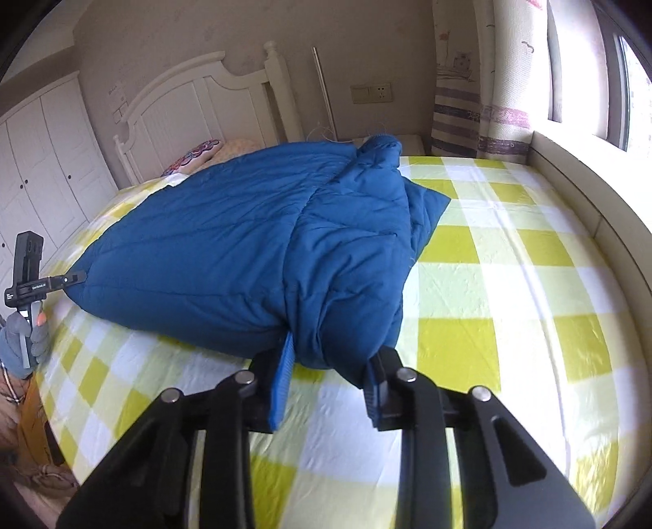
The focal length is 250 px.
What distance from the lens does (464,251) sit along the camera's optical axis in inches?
7.83

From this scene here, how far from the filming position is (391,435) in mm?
113

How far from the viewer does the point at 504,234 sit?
0.662ft

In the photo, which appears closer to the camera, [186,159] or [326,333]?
[326,333]

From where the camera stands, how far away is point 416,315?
0.548 ft

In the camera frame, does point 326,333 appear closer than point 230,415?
No

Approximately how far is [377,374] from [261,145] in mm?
1302

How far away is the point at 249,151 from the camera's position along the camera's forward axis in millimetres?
1087

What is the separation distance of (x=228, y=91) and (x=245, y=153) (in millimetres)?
369

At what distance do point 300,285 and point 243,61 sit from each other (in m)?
1.31

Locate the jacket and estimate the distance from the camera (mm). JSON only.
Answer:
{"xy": [228, 244], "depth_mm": 140}

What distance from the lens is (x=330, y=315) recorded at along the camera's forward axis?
110mm

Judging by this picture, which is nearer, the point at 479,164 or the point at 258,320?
the point at 258,320

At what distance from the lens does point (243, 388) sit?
73 mm

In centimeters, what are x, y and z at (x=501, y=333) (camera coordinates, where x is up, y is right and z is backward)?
(-4.4, 12.0, -13.7)

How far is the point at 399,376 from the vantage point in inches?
3.13

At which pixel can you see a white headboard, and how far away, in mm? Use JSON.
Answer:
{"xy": [196, 110], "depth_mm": 1067}

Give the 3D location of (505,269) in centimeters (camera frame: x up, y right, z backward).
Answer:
(-0.1, 15.0, -17.3)

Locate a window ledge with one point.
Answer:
(579, 195)

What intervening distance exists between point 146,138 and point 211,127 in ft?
2.10
